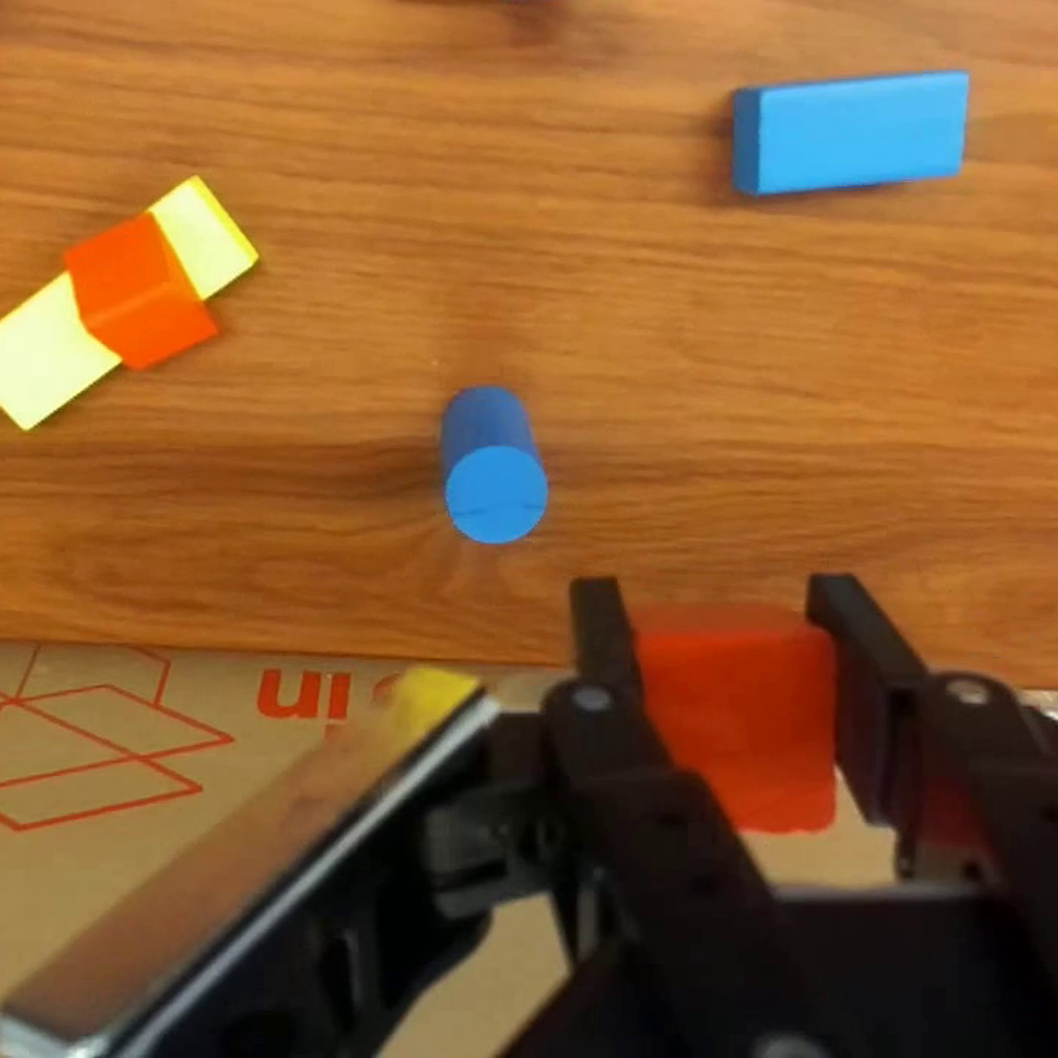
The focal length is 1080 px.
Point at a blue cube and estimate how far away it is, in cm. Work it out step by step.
Pixel: (863, 130)
Opposite edges: (846, 80), (855, 185)
Apparent span = √((855 − 846)² + (185 − 80)²) = 105 px
Real span ≈ 2.8 cm
Distance from the camera = focal length × real span / apparent span = 1080 × 2.8 / 105 = 28.8 cm
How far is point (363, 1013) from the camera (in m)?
0.100
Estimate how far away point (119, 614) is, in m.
0.367
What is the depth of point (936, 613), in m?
0.392
